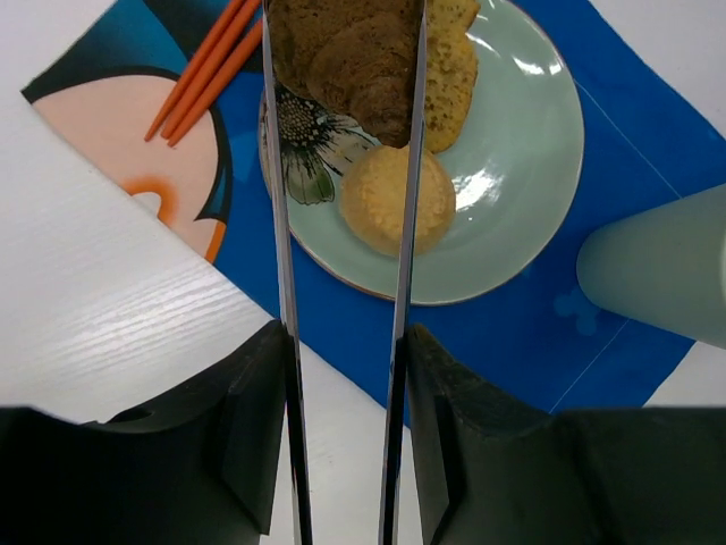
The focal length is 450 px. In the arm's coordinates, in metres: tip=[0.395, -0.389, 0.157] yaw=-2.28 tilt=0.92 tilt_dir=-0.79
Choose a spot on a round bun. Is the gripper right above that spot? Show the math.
Round bun: pixel (397, 199)
Where the gripper would land: (334, 310)
Offset right in the picture ≈ 0.032 m
Offset up in the picture ≈ 0.061 m
Picture right, in the arm's axes = (cos(yaw), sin(yaw)) = (cos(-2.28), sin(-2.28)) = (-0.651, -0.759)
Picture up, in the arm's axes = (-sin(yaw), cos(yaw)) = (0.759, -0.651)
Move = offset right × picture right + offset up × picture up = 0.032 × (-0.651, -0.759) + 0.061 × (0.759, -0.651) = (0.025, -0.064) m
Target = tip + move = (0.395, -0.389) + (0.025, -0.064) = (0.420, -0.453) m
Distance to move = √(0.025² + (-0.064)²) = 0.069 m
Lined up (within 0.02 m)? 0.069 ≥ 0.02, so no
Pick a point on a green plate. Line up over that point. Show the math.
Green plate: pixel (522, 136)
Where the gripper would land: (334, 310)
Offset right in the picture ≈ 0.119 m
Offset up in the picture ≈ 0.109 m
Picture right, in the arm's axes = (cos(yaw), sin(yaw)) = (cos(-2.28), sin(-2.28)) = (-0.651, -0.759)
Picture up, in the arm's axes = (-sin(yaw), cos(yaw)) = (0.759, -0.651)
Move = offset right × picture right + offset up × picture up = 0.119 × (-0.651, -0.759) + 0.109 × (0.759, -0.651) = (0.005, -0.161) m
Target = tip + move = (0.395, -0.389) + (0.005, -0.161) = (0.400, -0.550) m
Distance to move = √(0.005² + (-0.161)²) = 0.161 m
Lined up already (within 0.02 m)? 0.161 ≥ 0.02, so no
